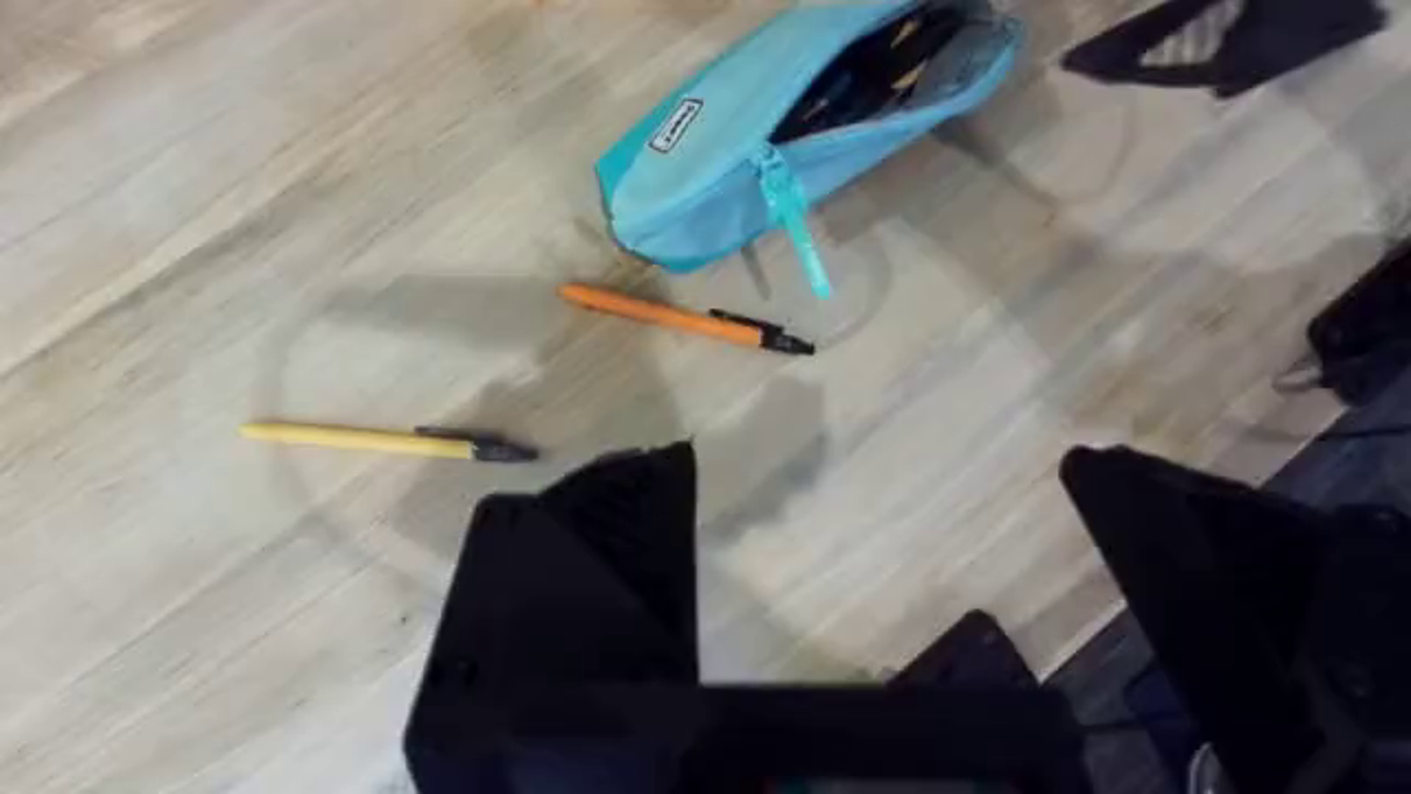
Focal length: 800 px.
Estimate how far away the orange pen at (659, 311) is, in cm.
45.0
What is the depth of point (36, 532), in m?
0.39
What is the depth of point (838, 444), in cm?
47.7
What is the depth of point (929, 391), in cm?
48.8
